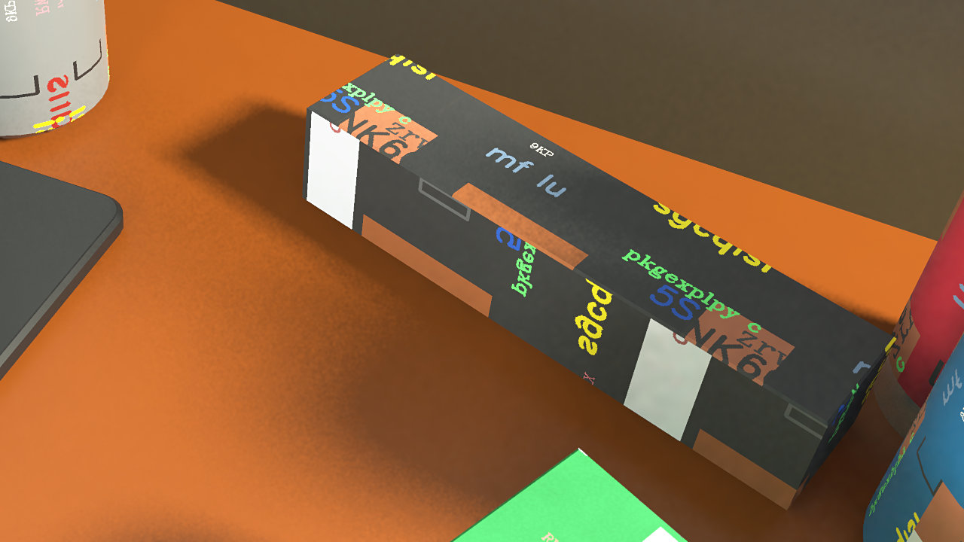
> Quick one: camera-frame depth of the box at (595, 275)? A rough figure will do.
~40 cm
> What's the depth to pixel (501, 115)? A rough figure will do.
~45 cm
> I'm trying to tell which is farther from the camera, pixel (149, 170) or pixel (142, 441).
Pixel (149, 170)
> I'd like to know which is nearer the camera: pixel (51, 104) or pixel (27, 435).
Pixel (27, 435)
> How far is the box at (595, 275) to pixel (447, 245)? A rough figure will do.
~6 cm
